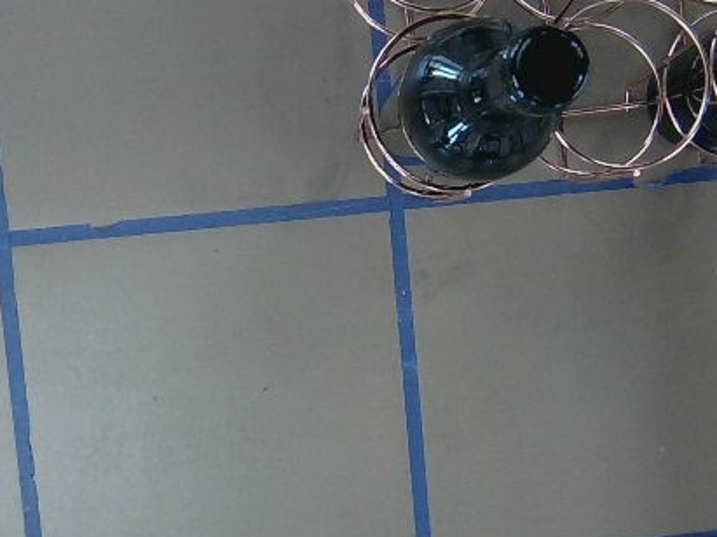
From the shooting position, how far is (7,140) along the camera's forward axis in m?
0.496

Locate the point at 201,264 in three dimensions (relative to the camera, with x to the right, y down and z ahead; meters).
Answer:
(-0.098, -0.003, 0.506)

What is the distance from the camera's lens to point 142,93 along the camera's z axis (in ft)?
1.633

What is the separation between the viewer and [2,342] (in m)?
0.503

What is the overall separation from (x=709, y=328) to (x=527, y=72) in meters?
0.334

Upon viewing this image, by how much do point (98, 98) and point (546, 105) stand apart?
327 mm

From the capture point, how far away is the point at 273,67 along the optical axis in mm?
500

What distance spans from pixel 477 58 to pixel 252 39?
0.217 metres

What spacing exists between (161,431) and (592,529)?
28.6 centimetres

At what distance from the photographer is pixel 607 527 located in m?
0.528

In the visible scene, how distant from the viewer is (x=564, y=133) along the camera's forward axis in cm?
51.1

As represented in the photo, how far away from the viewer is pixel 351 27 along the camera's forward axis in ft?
1.644

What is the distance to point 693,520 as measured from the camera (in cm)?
53.0

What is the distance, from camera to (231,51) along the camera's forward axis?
49.9 cm

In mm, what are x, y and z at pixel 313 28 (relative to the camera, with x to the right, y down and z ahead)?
(-28, -149, 500)

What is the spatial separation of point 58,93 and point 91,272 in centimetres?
11.2

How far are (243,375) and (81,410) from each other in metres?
0.103

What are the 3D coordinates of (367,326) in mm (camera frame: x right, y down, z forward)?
(6, 37, 513)
